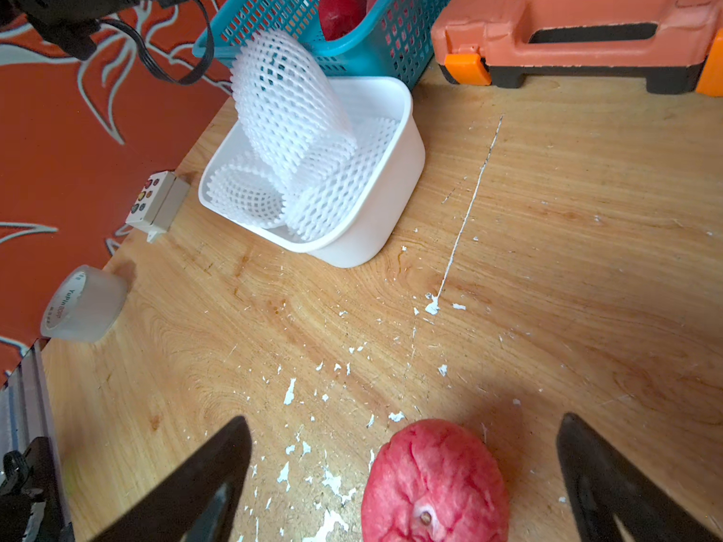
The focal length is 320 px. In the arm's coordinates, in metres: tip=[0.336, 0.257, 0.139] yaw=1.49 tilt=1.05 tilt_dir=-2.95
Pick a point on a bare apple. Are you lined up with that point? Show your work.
Bare apple: pixel (434, 482)
Spot straight below the gripper: (474, 439)
Gap right in the picture ≈ -0.016 m
Gap up in the picture ≈ -0.016 m
Picture right, in the arm's axes = (cos(yaw), sin(yaw)) = (cos(1.49), sin(1.49)) = (0.081, 0.997)
Picture up, in the arm's axes = (-sin(yaw), cos(yaw)) = (-0.997, 0.081)
Move = gap right × picture right + gap up × picture up = -0.016 × (0.081, 0.997) + (-0.016) × (-0.997, 0.081) = (0.015, -0.017) m
Target = tip + move = (0.336, 0.257) + (0.015, -0.017) = (0.351, 0.240) m
Distance to move = √(0.015² + (-0.017)²) = 0.023 m
Lined up (within 0.02 m)? 0.023 ≥ 0.02, so no
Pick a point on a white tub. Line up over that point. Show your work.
White tub: pixel (393, 180)
Spot straight below the gripper: (474, 439)
Gap right in the picture ≈ -0.049 m
Gap up in the picture ≈ 0.174 m
Picture right, in the arm's axes = (cos(yaw), sin(yaw)) = (cos(1.49), sin(1.49)) = (0.081, 0.997)
Picture up, in the arm's axes = (-sin(yaw), cos(yaw)) = (-0.997, 0.081)
Move = gap right × picture right + gap up × picture up = -0.049 × (0.081, 0.997) + 0.174 × (-0.997, 0.081) = (-0.177, -0.035) m
Target = tip + move = (0.336, 0.257) + (-0.177, -0.035) = (0.159, 0.222) m
Distance to move = √((-0.177)² + (-0.035)²) = 0.180 m
Lined up before moving (within 0.02 m)? 0.180 ≥ 0.02, so no
